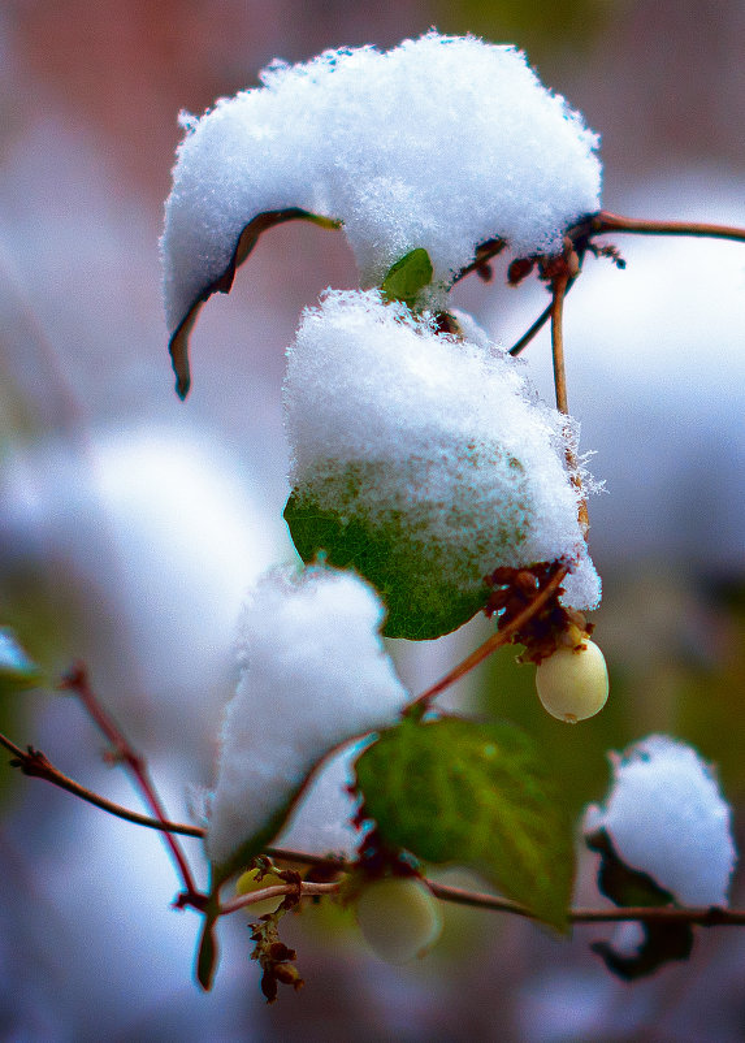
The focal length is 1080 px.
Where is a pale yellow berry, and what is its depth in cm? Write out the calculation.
Pixel: (574, 682)
Endpoints: (558, 718), (592, 641)
Size in the image = √((592 − 558)² + (718 − 641)²) = 84 px
Physical size ≈ 1.0 cm
Distance = focal length × physical size ÷ size in the image = 1080 × 1.0 ÷ 84 = 12.9 cm
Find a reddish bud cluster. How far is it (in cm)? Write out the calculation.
Pixel: (544, 620)
Endpoints: (496, 570), (570, 646)
Size in the image = √((570 − 496)² + (646 − 570)²) = 106 px
Physical size ≈ 1.3 cm
Distance = focal length × physical size ÷ size in the image = 1080 × 1.3 ÷ 106 = 13.2 cm
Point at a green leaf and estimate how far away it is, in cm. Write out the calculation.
Pixel: (473, 806)
Endpoints: (377, 741), (572, 877)
Size in the image = √((572 − 377)² + (877 − 741)²) = 238 px
Physical size ≈ 2.6 cm
Distance = focal length × physical size ÷ size in the image = 1080 × 2.6 ÷ 238 = 11.8 cm
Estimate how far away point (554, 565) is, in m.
0.132
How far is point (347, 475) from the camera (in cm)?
13.2
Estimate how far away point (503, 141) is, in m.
0.150
